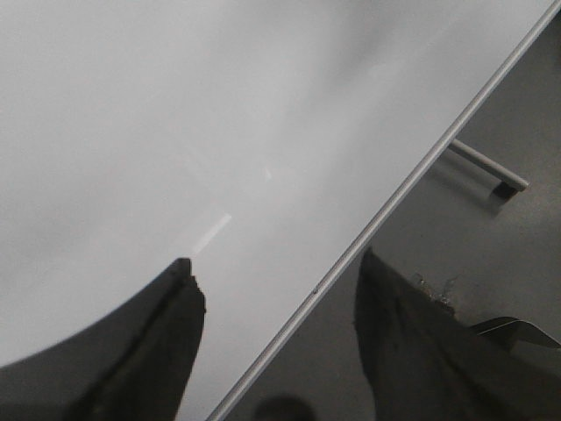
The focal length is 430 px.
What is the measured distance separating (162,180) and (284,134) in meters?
0.114

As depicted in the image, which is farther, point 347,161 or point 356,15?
point 347,161

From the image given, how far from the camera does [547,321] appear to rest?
1.067 metres

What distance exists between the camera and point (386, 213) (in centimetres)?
48.5

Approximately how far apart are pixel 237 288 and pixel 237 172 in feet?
0.354

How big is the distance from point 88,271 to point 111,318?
0.241m

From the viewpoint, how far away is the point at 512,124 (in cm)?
131.3

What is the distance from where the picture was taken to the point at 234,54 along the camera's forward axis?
0.327 meters

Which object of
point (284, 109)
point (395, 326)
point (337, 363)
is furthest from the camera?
point (337, 363)

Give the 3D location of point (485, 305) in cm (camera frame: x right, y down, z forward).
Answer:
(51.6, 29.0, 109.6)

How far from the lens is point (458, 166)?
1.266m

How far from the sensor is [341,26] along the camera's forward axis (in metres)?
0.379

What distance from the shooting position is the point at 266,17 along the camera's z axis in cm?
33.6

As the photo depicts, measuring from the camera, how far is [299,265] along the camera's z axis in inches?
16.85

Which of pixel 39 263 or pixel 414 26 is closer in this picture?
pixel 39 263

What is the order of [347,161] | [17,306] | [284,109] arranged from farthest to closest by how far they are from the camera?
[347,161] → [284,109] → [17,306]

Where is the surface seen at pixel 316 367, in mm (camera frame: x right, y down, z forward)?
(88, 435, 1068)

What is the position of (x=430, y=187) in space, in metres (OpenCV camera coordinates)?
(0.432, -0.011, 1.245)

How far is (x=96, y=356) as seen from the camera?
0.237ft

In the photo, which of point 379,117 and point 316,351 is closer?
point 379,117

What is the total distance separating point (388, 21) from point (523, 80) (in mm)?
1193

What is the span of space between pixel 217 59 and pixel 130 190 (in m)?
0.115

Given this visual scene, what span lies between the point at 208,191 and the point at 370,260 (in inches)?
9.62
